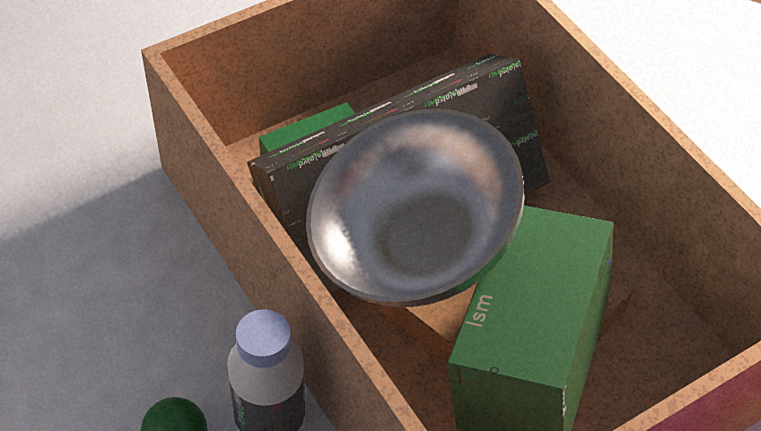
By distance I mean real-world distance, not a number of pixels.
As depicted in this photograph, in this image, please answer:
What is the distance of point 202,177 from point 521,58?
25.2cm

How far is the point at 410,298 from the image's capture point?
0.66 metres

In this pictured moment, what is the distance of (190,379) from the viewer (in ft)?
2.48

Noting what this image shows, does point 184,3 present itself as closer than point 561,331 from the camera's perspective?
No

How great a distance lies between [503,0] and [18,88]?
1.222 feet

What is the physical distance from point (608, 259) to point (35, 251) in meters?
0.39

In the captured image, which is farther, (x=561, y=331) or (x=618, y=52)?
(x=618, y=52)

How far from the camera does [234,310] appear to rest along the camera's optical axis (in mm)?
790

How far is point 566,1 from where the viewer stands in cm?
98.0

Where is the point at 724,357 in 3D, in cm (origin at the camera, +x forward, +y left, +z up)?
(77.8, -22.6, -9.4)

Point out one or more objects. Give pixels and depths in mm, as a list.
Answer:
- bottle (266, 375): 660 mm
- bowl (415, 207): 741 mm

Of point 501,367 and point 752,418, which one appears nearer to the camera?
point 501,367

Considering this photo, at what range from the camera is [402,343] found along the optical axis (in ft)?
2.54

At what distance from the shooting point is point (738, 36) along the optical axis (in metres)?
0.96

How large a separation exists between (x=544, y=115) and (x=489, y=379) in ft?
0.89

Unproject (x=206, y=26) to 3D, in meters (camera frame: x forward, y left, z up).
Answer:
(0.779, 0.114, 0.124)

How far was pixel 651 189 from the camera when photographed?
78.2 centimetres

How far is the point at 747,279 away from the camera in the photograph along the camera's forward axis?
0.73 meters
